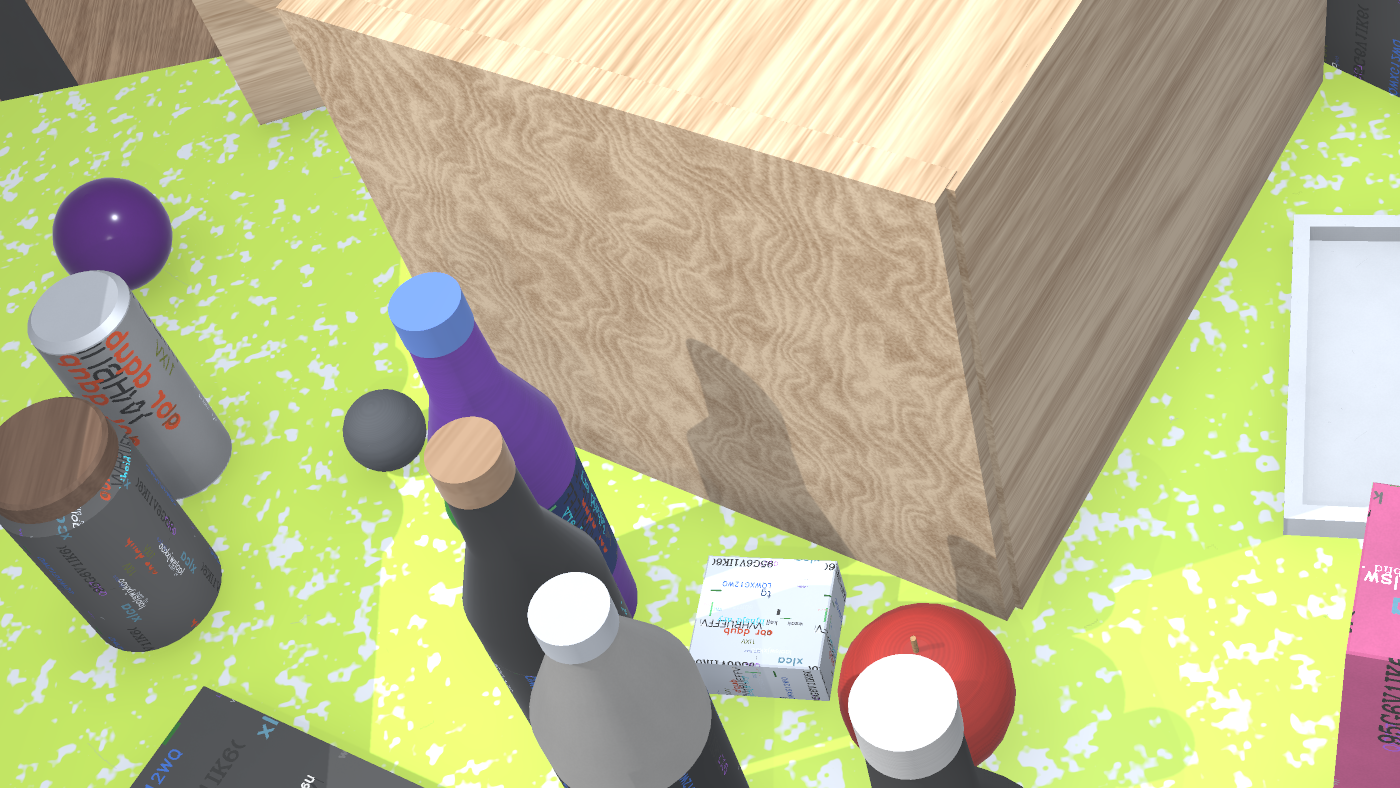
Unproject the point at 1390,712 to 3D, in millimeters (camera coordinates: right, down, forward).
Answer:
(222, 102, 621)

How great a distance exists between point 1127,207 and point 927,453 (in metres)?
0.140

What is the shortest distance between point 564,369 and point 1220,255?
336 mm

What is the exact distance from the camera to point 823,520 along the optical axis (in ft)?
2.967

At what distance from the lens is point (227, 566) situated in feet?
3.273

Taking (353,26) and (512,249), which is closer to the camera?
(353,26)

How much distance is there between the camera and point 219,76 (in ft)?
4.078

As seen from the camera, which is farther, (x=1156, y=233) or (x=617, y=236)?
(x=1156, y=233)

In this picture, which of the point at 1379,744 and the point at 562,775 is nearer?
the point at 1379,744

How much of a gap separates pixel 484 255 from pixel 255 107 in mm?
371

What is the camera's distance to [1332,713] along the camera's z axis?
2.694ft

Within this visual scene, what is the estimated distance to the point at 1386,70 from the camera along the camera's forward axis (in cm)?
101.3

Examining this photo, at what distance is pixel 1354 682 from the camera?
0.614m

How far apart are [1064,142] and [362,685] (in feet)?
1.414

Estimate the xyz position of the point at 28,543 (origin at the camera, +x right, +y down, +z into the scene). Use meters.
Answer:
(-0.310, 0.069, 0.894)

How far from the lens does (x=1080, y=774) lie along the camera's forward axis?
829mm

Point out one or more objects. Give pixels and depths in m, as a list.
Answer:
- bottle (620, 697): 0.694 m
- can (130, 377): 0.954 m

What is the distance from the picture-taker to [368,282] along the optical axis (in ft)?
3.612
